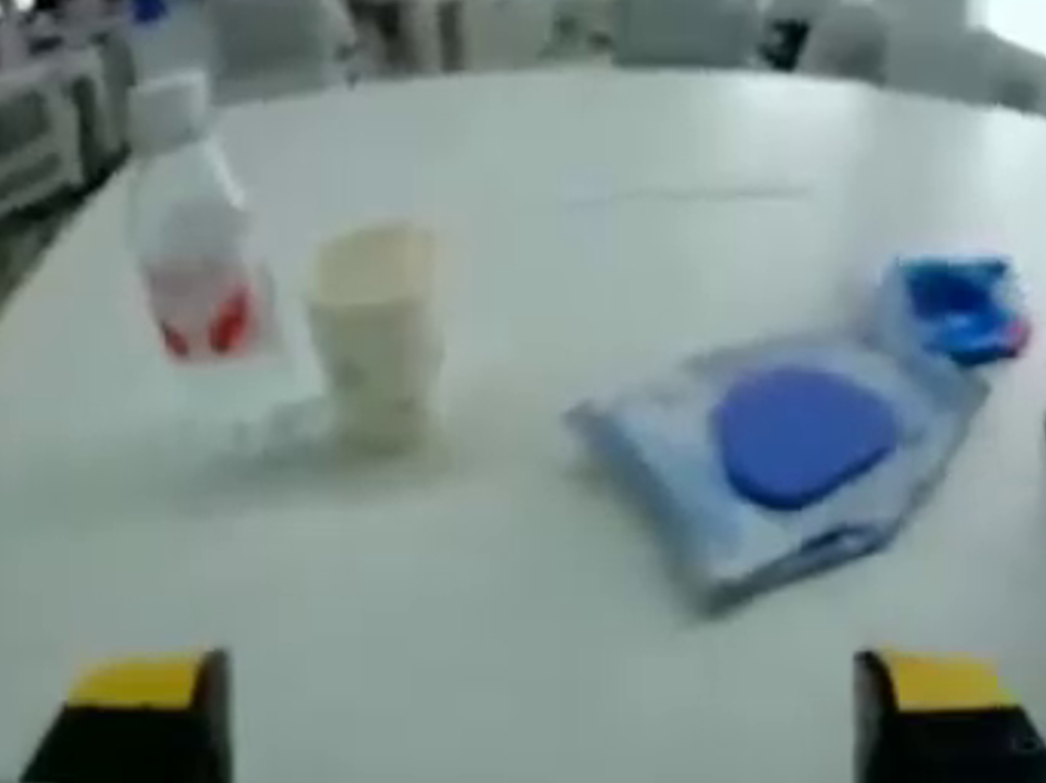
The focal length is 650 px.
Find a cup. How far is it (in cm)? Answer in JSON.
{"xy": [377, 325], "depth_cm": 25.5}
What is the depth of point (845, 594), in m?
0.230
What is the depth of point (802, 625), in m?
0.220
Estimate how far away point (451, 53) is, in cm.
268.1
